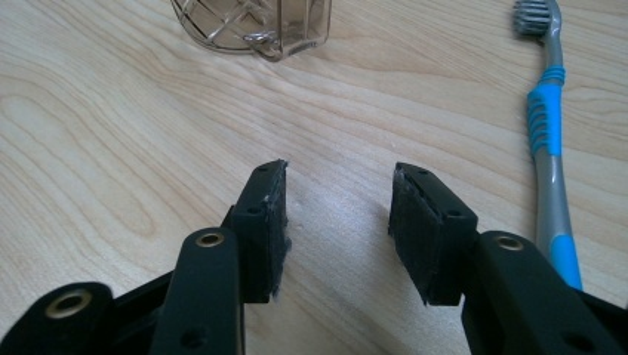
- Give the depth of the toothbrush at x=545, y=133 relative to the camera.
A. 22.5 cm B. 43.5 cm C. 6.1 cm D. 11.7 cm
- D
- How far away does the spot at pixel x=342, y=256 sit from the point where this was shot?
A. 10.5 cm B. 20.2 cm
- A
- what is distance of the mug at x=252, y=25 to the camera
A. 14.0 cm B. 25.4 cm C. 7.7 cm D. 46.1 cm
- A
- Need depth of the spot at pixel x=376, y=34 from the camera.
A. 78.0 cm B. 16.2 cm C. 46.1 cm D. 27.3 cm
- B
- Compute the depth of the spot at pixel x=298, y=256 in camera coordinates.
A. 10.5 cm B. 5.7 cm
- A
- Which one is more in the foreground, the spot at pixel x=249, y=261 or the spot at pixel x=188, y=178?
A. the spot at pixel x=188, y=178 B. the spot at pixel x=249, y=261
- B
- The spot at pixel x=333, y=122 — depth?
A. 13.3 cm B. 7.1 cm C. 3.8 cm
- A
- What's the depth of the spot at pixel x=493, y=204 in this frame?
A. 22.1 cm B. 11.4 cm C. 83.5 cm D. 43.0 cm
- B
